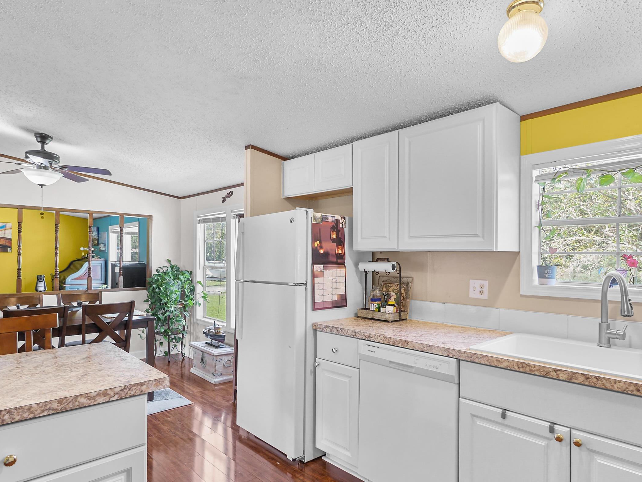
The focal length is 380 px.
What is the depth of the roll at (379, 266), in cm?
264.5
